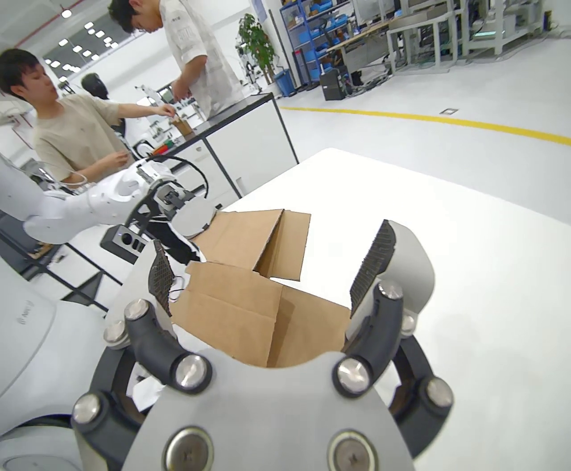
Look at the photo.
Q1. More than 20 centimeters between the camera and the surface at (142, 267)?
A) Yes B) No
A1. B

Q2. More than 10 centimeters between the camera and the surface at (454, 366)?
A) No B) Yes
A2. B

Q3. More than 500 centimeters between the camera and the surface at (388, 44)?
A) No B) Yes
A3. A

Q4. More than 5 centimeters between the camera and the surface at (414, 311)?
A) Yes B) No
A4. A

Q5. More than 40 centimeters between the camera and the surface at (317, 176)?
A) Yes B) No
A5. A

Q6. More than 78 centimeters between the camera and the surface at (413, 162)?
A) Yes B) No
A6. A

